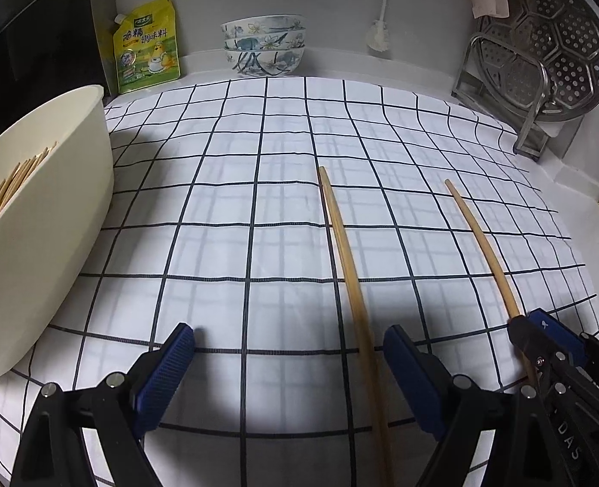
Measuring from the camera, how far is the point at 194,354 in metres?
0.108

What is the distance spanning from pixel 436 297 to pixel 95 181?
21.8 centimetres

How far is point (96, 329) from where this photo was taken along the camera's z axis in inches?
4.21

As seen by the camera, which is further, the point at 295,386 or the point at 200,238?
the point at 200,238

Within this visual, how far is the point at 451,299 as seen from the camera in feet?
0.447

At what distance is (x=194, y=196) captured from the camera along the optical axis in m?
0.172

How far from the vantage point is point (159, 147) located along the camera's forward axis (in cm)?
21.3

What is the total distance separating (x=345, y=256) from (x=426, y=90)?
0.459 metres

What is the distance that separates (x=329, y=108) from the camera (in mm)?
273

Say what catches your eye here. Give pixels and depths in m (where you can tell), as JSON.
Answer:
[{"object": "yellow seasoning pouch", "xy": [146, 45]}, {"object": "cream tub", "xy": [54, 225]}, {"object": "perforated steamer plate", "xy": [548, 49]}, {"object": "white brush", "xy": [378, 36]}, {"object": "checked cloth", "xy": [247, 208], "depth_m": 0.168}]

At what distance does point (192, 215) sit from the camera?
16.1 centimetres

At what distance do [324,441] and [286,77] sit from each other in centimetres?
35.1

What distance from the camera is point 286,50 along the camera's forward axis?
0.910 ft

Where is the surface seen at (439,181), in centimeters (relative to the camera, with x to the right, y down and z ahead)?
(12.6, -5.7, 20.8)

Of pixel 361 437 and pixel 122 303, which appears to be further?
pixel 122 303

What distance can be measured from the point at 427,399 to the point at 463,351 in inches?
2.82

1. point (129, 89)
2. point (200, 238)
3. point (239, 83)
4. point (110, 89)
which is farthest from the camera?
point (129, 89)

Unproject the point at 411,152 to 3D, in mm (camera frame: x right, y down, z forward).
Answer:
(111, -91, 233)
